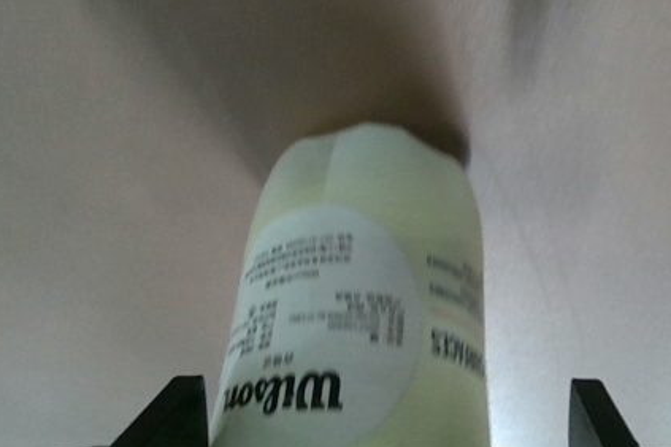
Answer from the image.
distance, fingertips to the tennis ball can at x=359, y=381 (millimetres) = 34
